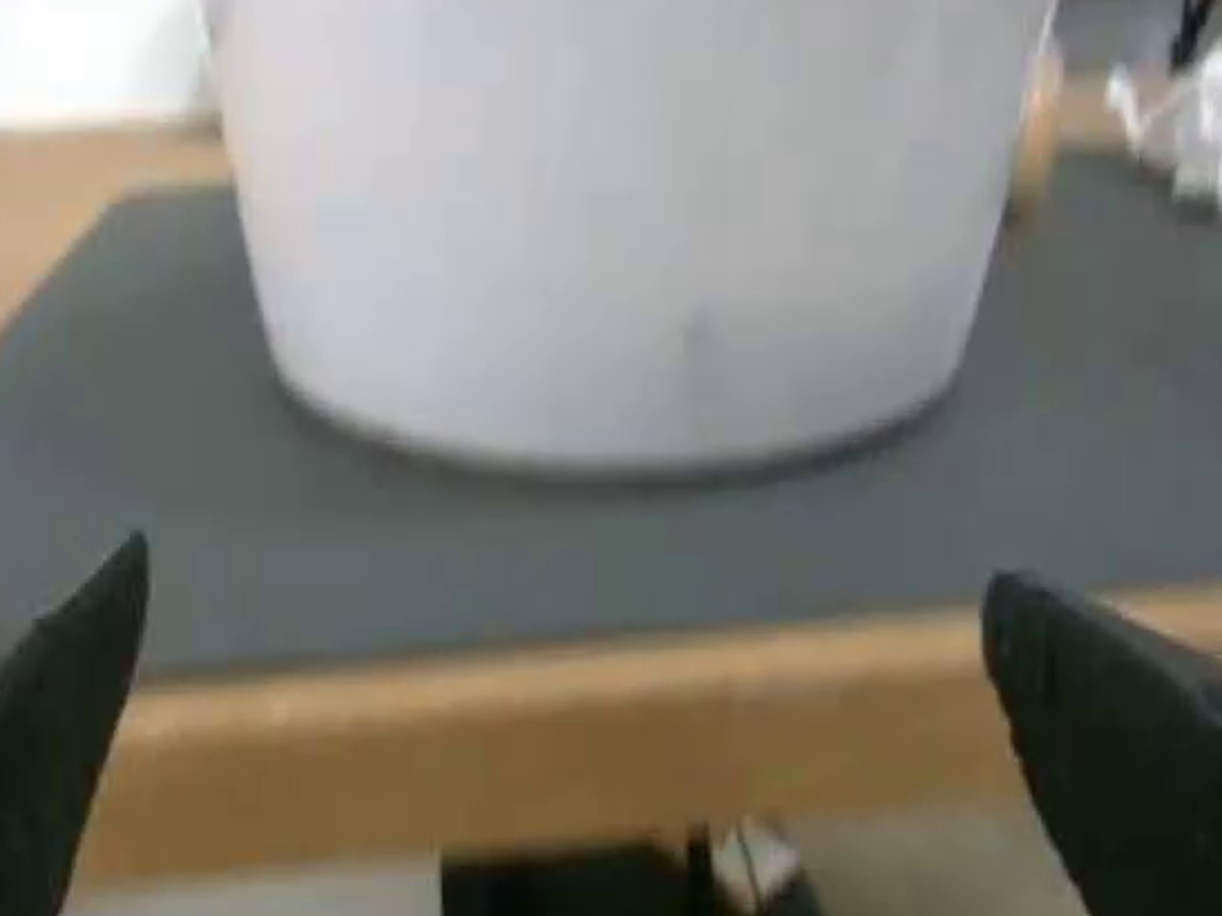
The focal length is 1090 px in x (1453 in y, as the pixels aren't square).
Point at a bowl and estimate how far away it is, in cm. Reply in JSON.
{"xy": [613, 132], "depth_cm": 20.0}
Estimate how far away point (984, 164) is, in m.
0.23
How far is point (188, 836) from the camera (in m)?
0.19
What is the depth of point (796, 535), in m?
0.22
